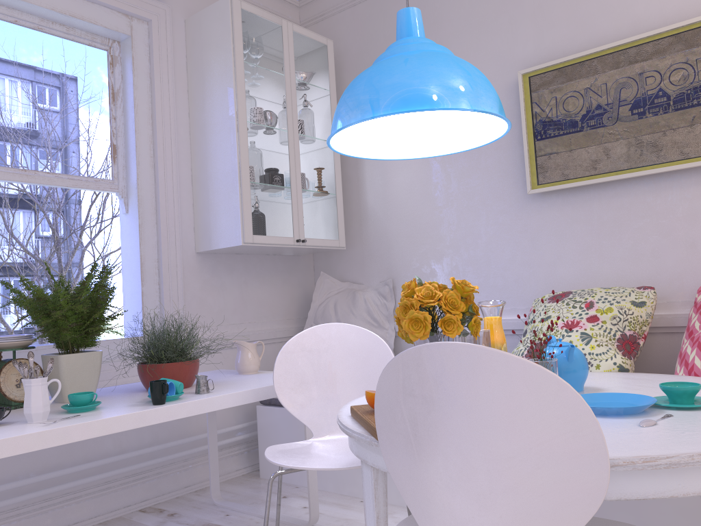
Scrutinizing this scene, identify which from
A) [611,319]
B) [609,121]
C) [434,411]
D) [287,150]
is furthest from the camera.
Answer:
[287,150]

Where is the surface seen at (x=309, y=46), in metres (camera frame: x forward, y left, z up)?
(3.60, 0.25, 1.28)

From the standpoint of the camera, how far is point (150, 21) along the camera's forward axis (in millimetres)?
3242

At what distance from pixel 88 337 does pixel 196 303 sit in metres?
1.07

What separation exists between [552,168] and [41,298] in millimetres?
2299

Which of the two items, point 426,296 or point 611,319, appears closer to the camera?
point 426,296

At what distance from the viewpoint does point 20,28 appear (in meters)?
2.85

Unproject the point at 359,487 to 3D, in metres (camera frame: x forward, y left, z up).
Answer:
(2.84, -0.04, -1.05)

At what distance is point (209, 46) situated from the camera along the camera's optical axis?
3256 mm

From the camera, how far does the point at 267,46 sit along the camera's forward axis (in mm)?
3329

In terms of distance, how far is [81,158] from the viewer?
3.02m

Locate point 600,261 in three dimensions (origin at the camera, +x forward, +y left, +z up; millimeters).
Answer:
(2873, -1184, 8)

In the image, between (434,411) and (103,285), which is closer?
(434,411)

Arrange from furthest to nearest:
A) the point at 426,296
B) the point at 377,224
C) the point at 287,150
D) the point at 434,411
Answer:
the point at 377,224 → the point at 287,150 → the point at 426,296 → the point at 434,411

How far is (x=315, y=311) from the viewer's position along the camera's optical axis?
12.2 feet

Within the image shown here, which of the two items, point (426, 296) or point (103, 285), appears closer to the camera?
point (426, 296)

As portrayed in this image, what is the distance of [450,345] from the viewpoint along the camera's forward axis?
995 millimetres

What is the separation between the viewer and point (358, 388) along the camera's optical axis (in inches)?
86.1

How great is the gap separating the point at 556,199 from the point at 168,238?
6.54ft

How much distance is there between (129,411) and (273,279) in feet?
6.24

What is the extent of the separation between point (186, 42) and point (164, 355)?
1913mm

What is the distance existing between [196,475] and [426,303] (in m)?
2.15

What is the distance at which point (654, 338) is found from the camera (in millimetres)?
2721
